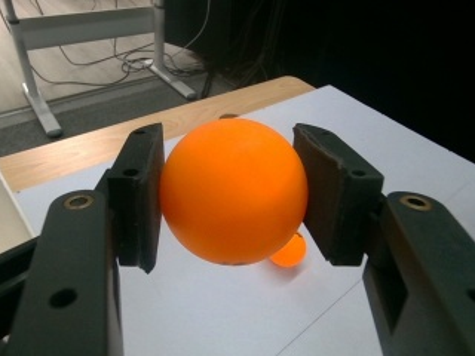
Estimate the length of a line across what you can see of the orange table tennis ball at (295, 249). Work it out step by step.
Physical span ~ 3.5 cm
Edges: (279, 265), (305, 240)
Span in pixels = sqrt((305 - 279)**2 + (265 - 240)**2) = 36 px
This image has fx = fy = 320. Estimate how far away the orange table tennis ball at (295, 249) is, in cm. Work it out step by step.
Depth = focal length * physical span / span in pixels = 320 * 3.5 / 36 = 31.1 cm
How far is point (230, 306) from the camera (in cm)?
29.7
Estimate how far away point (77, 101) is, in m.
1.783
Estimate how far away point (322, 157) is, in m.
0.092
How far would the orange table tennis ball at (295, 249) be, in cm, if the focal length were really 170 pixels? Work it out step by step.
Depth = focal length * physical span / span in pixels = 170 * 3.5 / 36 = 16.5 cm
